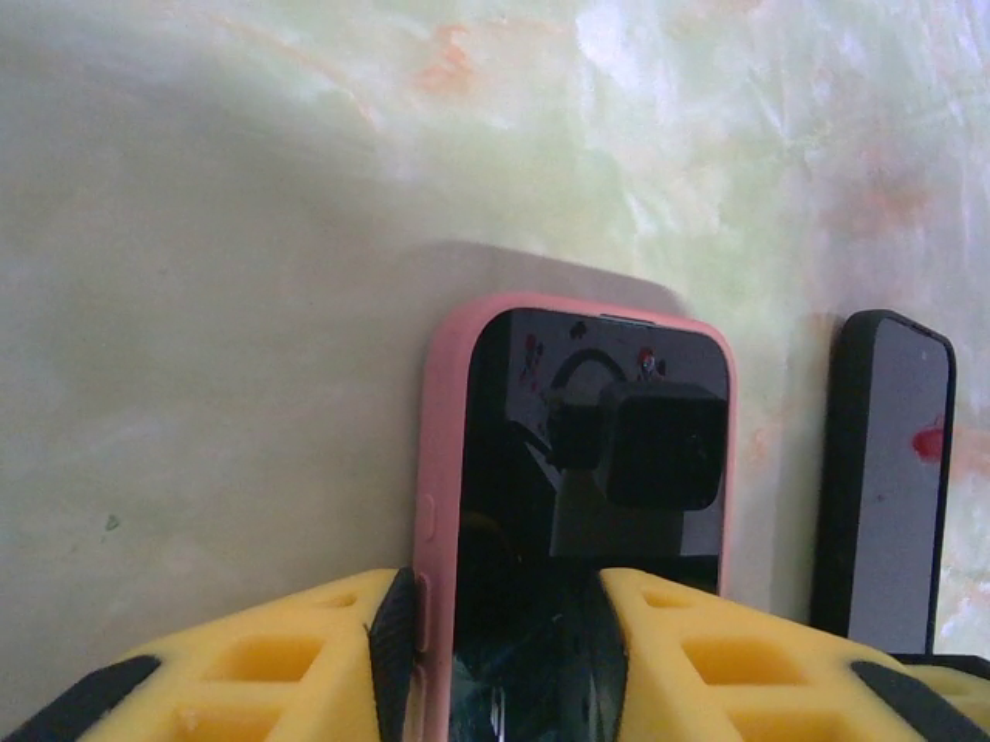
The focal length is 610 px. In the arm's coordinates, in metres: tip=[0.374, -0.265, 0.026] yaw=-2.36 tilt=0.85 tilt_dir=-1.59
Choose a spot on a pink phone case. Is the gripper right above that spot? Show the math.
Pink phone case: at (449, 362)
Going straight down, the gripper lands at: (493, 557)
Gap right in the image ≈ -0.008 m
Gap up in the image ≈ 0.030 m
Image right, in the arm's axes = (cos(yaw), sin(yaw)) = (cos(-2.36), sin(-2.36)) = (-0.710, -0.704)
Image up, in the arm's axes = (-sin(yaw), cos(yaw)) = (0.704, -0.710)
Move = gap right × image right + gap up × image up = -0.008 × (-0.710, -0.704) + 0.030 × (0.704, -0.710) = (0.027, -0.016) m
New position = tip + move = (0.374, -0.265) + (0.027, -0.016) = (0.401, -0.281) m
Length of the move = √(0.027² + (-0.016)²) = 0.031 m
Lined up (within 0.02 m)? 0.031 ≥ 0.02, so no
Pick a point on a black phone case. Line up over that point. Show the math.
Black phone case: at (851, 374)
Going straight down, the gripper lands at: (493, 557)
Gap right in the image ≈ 0.135 m
Gap up in the image ≈ 0.034 m
Image right, in the arm's axes = (cos(yaw), sin(yaw)) = (cos(-2.36), sin(-2.36)) = (-0.710, -0.704)
Image up, in the arm's axes = (-sin(yaw), cos(yaw)) = (0.704, -0.710)
Move = gap right × image right + gap up × image up = 0.135 × (-0.710, -0.704) + 0.034 × (0.704, -0.710) = (-0.072, -0.119) m
New position = tip + move = (0.374, -0.265) + (-0.072, -0.119) = (0.302, -0.384) m
Length of the move = √((-0.072)² + (-0.119)²) = 0.139 m
Already lined up (within 0.02 m)? 0.139 ≥ 0.02, so no
